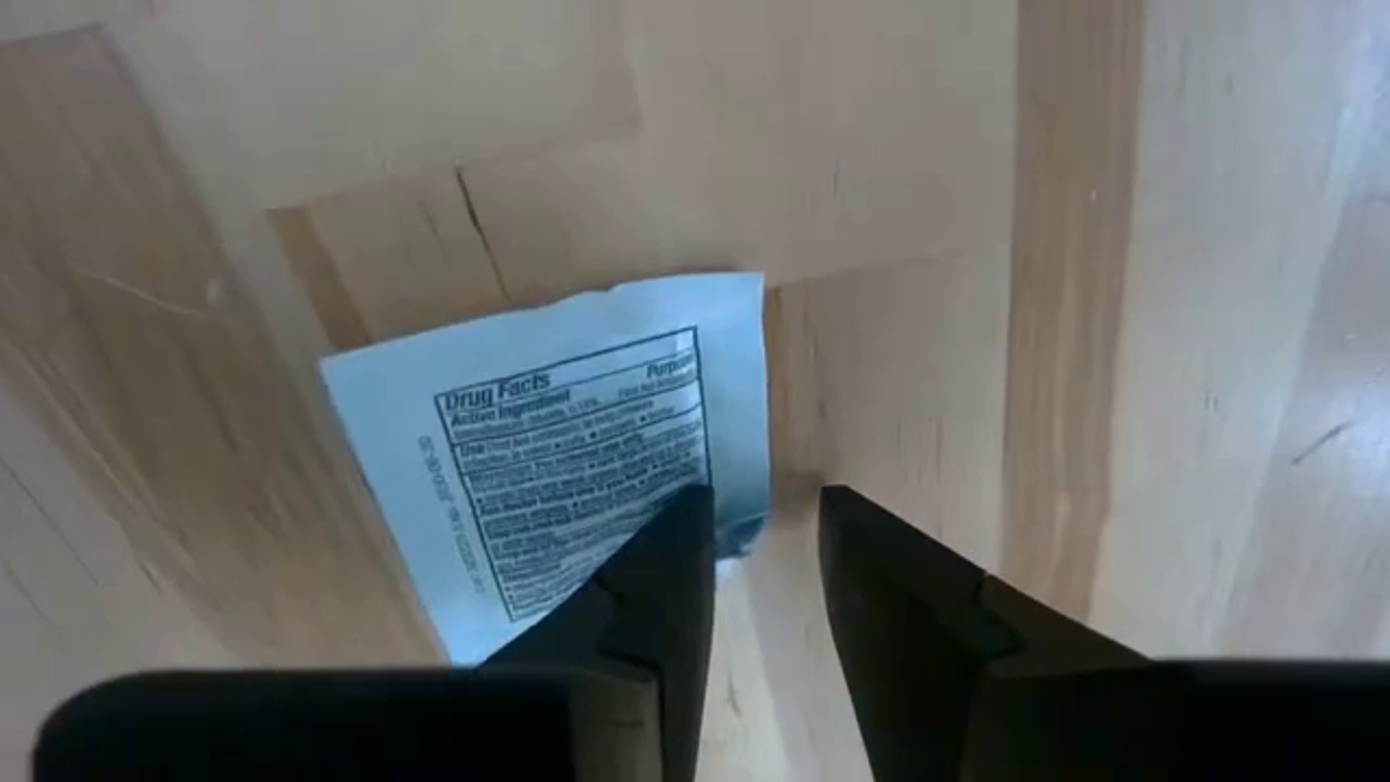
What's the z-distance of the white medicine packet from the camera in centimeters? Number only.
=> 10.1
